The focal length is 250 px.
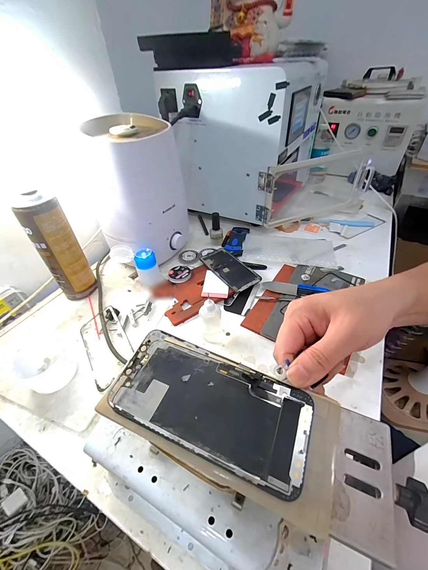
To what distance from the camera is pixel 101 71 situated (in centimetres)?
48.5

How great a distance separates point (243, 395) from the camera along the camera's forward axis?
192 millimetres

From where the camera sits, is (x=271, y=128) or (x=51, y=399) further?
(x=271, y=128)

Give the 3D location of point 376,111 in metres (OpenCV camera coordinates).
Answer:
(0.491, -0.525, 0.749)

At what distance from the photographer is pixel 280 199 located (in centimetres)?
77.9

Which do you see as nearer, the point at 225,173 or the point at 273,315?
the point at 273,315

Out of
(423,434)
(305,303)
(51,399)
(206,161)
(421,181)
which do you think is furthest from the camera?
(423,434)

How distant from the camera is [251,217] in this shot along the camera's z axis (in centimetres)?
63.4

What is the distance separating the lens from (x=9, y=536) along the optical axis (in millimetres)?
556

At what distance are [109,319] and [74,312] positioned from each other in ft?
0.278

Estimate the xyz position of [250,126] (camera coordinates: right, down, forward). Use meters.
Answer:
(0.074, -0.322, 0.506)

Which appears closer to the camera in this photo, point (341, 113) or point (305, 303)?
point (305, 303)

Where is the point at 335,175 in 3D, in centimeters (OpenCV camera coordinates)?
(44.2, -39.7, 90.3)

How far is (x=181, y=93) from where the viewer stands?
1.747 feet

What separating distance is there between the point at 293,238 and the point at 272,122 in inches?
9.67

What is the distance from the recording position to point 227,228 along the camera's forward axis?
2.252 feet

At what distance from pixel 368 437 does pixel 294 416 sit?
49mm

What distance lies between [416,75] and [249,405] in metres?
1.070

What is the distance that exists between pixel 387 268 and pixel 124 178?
54.8 cm

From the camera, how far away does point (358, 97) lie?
2.498 feet

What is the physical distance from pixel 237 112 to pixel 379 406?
0.560 m

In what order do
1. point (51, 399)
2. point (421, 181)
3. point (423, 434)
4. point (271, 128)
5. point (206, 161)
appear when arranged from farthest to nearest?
point (423, 434) > point (421, 181) > point (206, 161) > point (271, 128) > point (51, 399)

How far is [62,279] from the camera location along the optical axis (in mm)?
456
